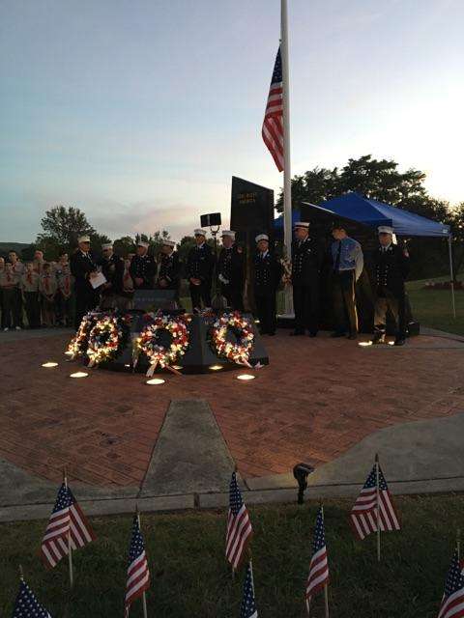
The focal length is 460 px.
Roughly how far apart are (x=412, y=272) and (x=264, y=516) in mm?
36124

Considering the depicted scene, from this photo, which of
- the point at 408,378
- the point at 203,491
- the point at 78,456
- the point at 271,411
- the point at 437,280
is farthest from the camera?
the point at 437,280

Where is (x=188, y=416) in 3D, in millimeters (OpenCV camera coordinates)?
(-454, 1137, 4875)

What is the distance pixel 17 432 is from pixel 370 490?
3.50 meters

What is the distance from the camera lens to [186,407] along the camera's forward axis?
516cm

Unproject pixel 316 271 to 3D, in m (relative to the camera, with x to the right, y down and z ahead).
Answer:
(1.79, -0.79, 9.79)

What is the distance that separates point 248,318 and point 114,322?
2143 millimetres

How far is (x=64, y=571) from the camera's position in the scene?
8.09 feet

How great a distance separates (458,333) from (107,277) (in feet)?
26.0

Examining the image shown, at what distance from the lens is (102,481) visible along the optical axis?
3.51m

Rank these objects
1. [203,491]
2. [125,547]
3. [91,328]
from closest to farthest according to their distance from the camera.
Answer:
[125,547] < [203,491] < [91,328]

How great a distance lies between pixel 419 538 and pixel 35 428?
3638mm

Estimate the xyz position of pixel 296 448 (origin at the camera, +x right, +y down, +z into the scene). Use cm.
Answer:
(57, 123, 406)

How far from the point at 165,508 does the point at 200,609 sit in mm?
971

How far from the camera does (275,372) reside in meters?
6.79

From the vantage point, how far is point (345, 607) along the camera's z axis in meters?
2.15

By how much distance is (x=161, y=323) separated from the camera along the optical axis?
22.6ft

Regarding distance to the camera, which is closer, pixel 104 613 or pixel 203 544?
pixel 104 613

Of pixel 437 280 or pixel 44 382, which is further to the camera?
pixel 437 280

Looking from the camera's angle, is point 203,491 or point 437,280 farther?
point 437,280

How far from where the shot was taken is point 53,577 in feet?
7.90

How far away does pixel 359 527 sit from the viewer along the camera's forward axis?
259cm

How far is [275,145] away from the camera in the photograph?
11.4 metres
